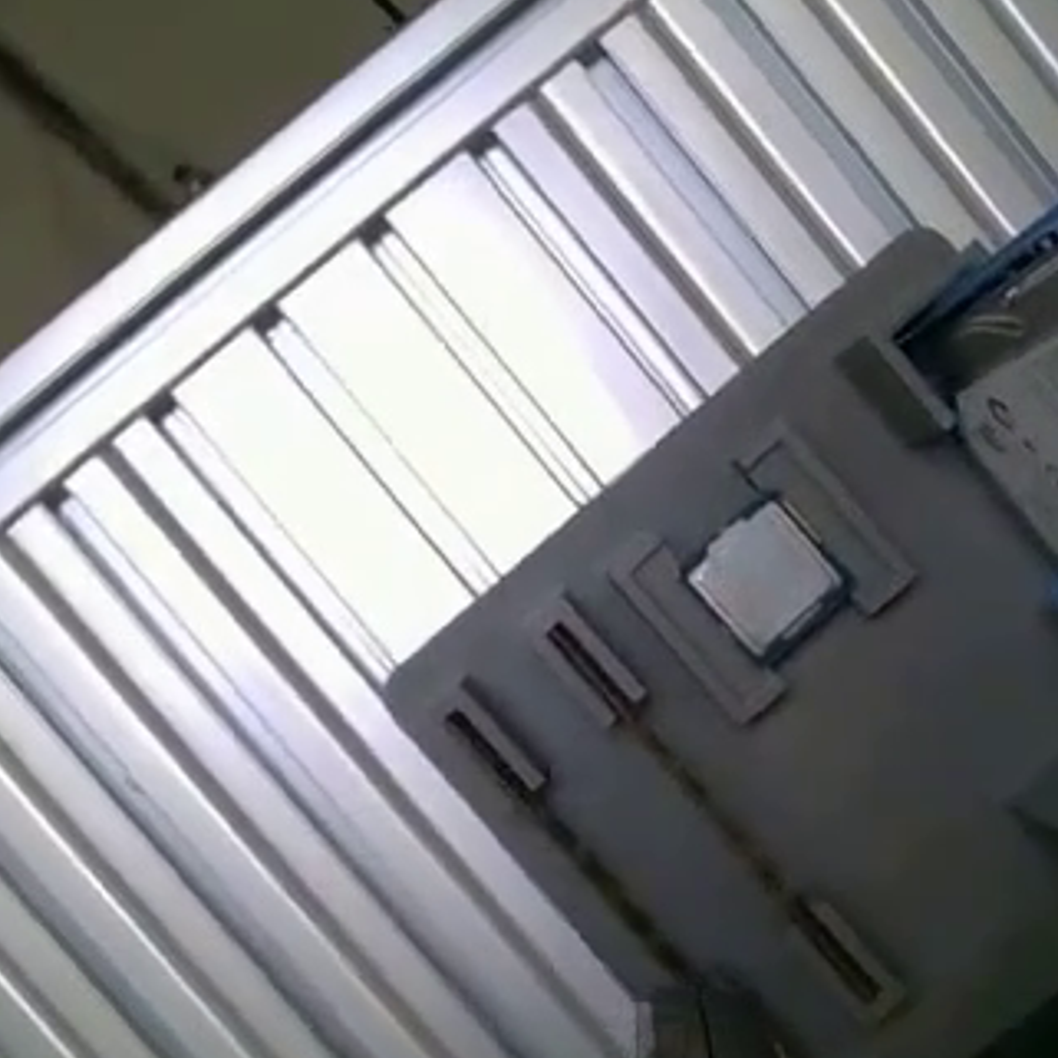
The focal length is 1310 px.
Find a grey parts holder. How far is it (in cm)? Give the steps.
Pixel: (753, 749)
Edges: (600, 949), (1048, 565)
Span in pixels = √((1048 - 600)² + (949 - 565)²) = 590 px
Physical span ≈ 16.8 cm
Depth = focal length · physical span / span in pixels = 1310 · 16.8 / 590 = 37.3 cm
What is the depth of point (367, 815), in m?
0.377
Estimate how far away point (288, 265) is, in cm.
36.7
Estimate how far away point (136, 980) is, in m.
0.378
